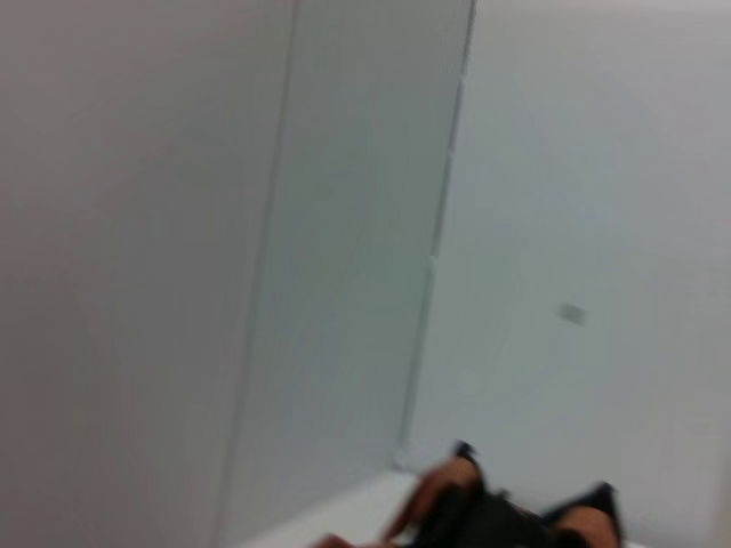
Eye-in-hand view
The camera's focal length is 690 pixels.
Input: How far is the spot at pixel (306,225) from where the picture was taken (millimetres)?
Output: 729 millimetres
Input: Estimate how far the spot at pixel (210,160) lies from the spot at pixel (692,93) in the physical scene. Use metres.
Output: 0.596 metres
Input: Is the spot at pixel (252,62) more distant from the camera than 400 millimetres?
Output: Yes
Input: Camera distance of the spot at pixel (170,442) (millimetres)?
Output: 614 millimetres
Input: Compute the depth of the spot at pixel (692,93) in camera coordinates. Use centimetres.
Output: 84.1 centimetres
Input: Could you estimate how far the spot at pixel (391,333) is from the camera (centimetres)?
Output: 96.8 centimetres
